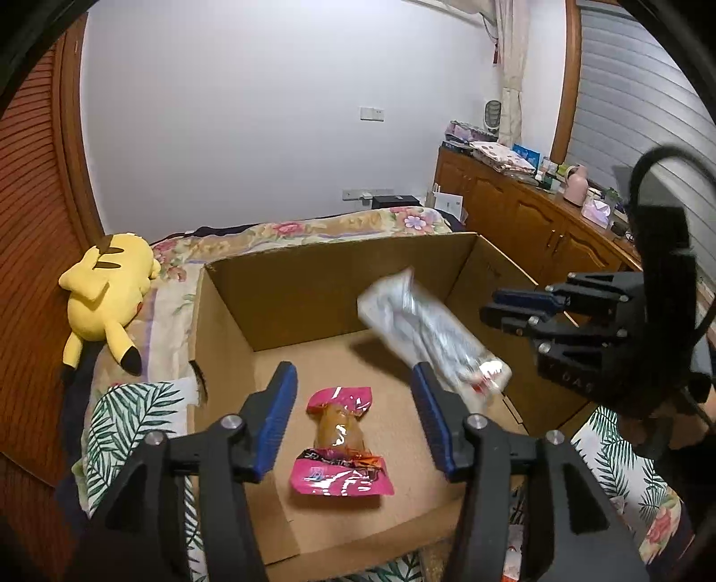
### Compute the depth of the snack packet at (343, 443) in camera coordinates. Round it.
That's 8 inches.

### distance from the cardboard box at (287, 296) to the surface at (257, 353)? Round it.
Straight line: 3 inches.

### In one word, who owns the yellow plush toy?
Unknown

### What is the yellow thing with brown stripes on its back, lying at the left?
A Pikachu plush toy

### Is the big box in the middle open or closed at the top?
The box is open at the top.

